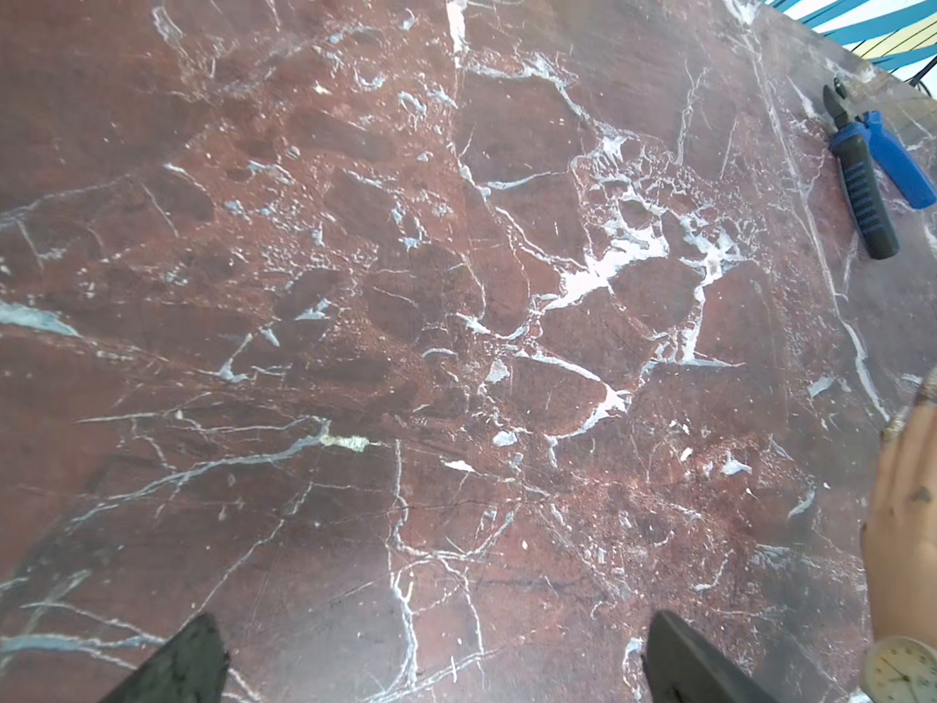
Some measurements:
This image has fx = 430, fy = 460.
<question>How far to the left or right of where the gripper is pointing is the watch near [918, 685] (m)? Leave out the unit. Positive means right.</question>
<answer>+0.229</answer>
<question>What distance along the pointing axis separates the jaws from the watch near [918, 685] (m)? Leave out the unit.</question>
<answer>0.059</answer>
